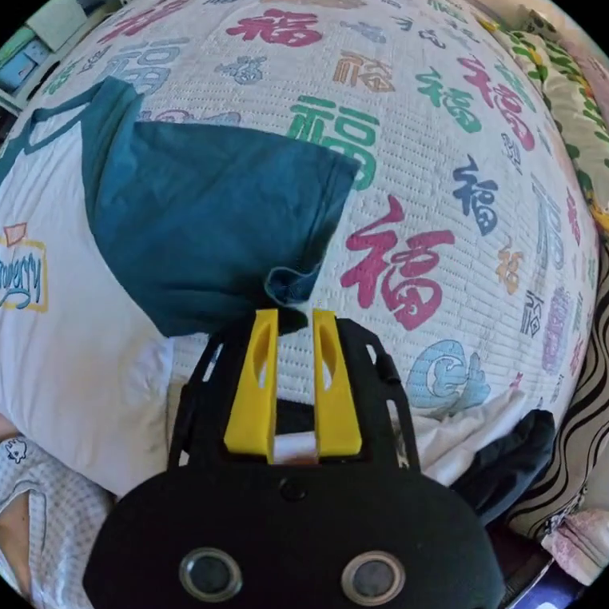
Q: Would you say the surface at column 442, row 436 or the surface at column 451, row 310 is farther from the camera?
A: The surface at column 451, row 310.
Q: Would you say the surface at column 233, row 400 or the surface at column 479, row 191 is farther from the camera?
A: The surface at column 479, row 191.
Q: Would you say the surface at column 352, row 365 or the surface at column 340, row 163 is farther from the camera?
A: The surface at column 340, row 163.
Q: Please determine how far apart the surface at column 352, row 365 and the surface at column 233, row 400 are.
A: 4.5cm.
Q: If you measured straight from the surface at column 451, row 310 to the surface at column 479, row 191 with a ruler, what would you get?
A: 15.1cm.
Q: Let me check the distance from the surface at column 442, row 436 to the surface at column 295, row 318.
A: 18.7cm.
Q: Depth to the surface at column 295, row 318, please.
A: 19.5cm.
